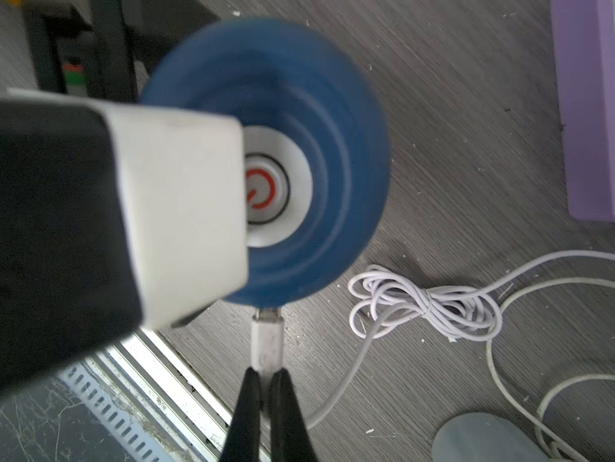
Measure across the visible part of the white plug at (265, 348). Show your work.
True size ≈ 1.1 cm
Edge pixels: (250, 348), (283, 349)
Apparent size = √((283 - 250)² + (349 - 348)²) = 33 px
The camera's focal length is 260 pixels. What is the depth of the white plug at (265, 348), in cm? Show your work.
Distance = focal length · true size / apparent size = 260 · 1.1 / 33 = 8.7 cm
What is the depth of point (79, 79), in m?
0.089
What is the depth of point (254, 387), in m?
0.081
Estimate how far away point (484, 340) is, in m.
0.221
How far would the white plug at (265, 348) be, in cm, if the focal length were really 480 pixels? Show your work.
Distance = focal length · true size / apparent size = 480 · 1.1 / 33 = 16.0 cm
